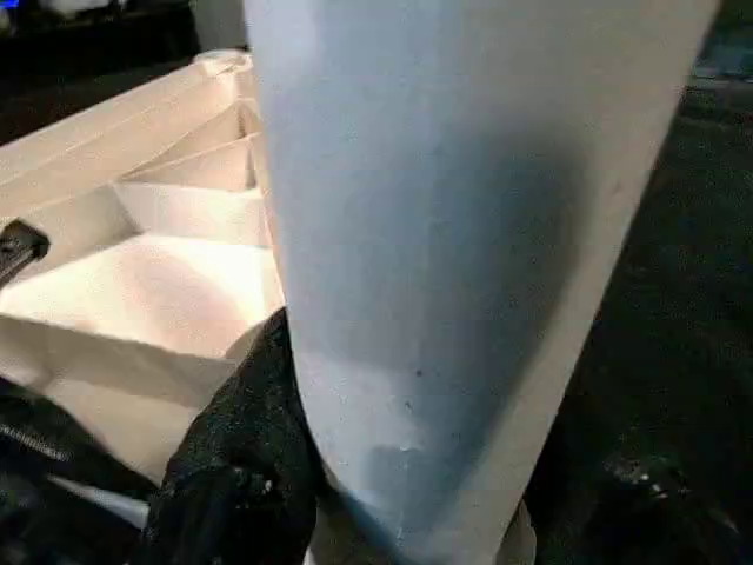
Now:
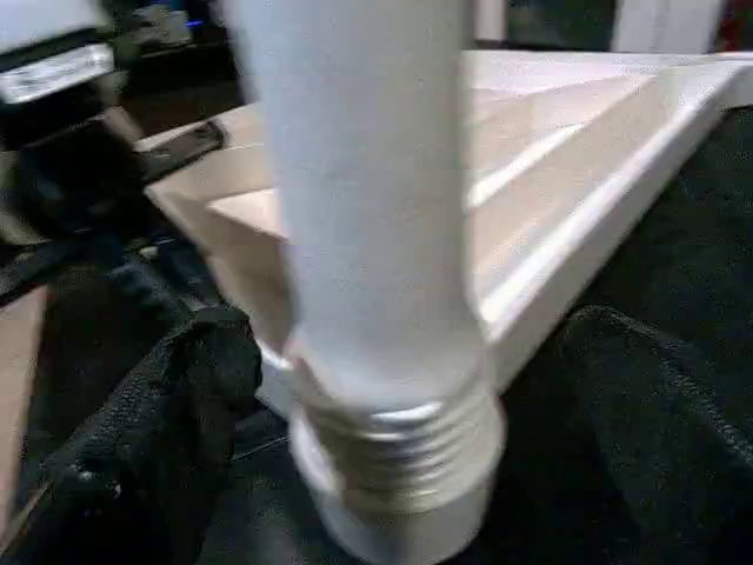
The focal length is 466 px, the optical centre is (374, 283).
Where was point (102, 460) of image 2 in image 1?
on the gripper
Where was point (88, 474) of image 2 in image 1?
on the gripper
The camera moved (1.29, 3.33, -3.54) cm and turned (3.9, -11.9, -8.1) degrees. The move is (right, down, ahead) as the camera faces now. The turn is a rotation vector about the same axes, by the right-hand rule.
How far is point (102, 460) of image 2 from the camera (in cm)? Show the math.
Same point in image 1: it moves with the camera, so can't triangulate
Estimated depth ~ 5.7 cm
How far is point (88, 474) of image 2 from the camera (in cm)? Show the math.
Same point in image 1: it moves with the camera, so can't triangulate
Estimated depth ~ 5.5 cm
